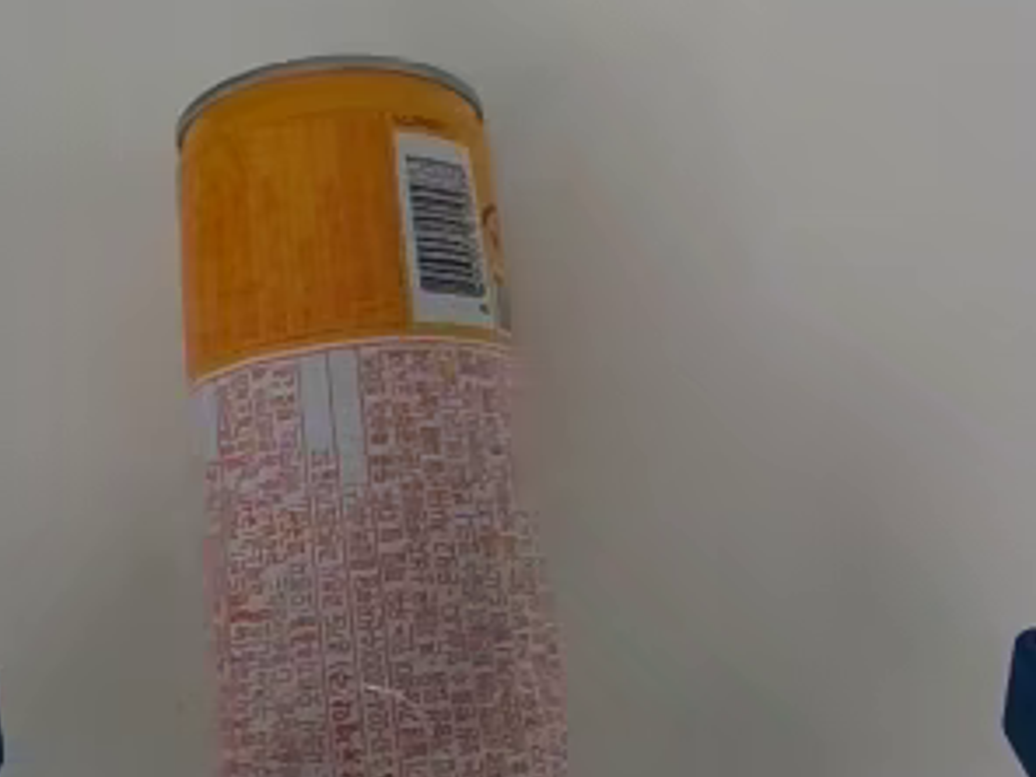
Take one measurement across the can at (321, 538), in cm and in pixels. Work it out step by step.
True span ≈ 4.6 cm
Endpoints: (208, 548), (529, 522)
Apparent span = √((529 - 208)² + (548 - 522)²) = 322 px
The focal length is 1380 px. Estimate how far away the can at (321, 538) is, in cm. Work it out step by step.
Depth = focal length × true span / apparent span = 1380 × 4.6 / 322 = 19.7 cm
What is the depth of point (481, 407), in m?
0.200
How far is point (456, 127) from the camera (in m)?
0.217
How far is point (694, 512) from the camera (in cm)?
23.8
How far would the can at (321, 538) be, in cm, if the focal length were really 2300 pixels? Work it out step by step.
Depth = focal length × true span / apparent span = 2300 × 4.6 / 322 = 32.9 cm
